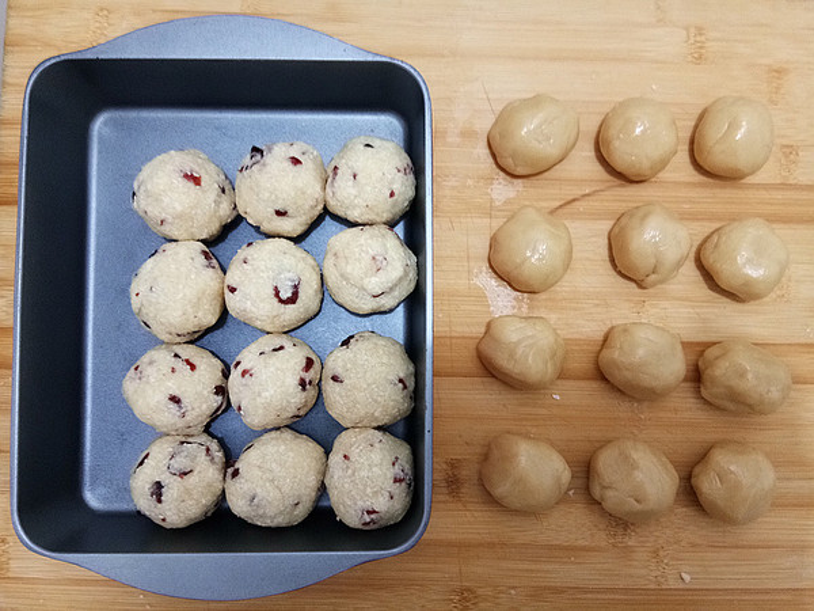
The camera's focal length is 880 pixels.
Is the metal baking pan out past 0.6 m from the camera?
Answer:
no
At what distance from the camera does the coconut cranberry dough ball located at x=183, y=196 appear?
Answer:
It's about 0.374 m away.
what depth is the spot at x=493, y=412 at
Answer:
Estimated at 0.405 m.
Say the depth of the shiny dough ball located at x=744, y=378.
Answer:
Estimated at 0.386 m.
How far off is the round dough ball located at x=177, y=389 from whoever took this picture?
Answer:
Around 0.373 m.
